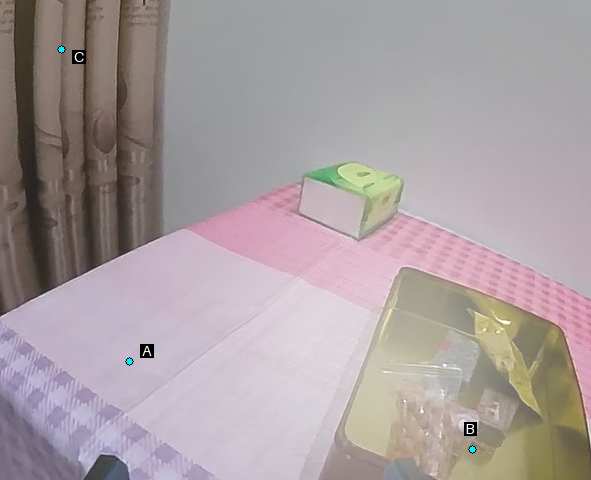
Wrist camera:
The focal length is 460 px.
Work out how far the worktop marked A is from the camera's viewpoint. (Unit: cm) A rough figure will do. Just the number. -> 32
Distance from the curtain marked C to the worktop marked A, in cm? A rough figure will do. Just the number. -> 63
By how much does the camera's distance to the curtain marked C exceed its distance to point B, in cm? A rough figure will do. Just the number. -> 38
